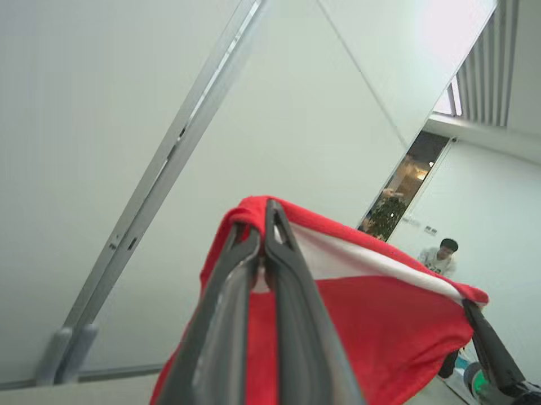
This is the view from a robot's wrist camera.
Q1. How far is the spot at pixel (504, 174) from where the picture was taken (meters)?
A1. 2.22

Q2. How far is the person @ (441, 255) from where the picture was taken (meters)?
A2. 2.25

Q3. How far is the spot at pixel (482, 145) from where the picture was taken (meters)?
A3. 2.29

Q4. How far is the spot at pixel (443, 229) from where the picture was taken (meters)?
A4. 2.33

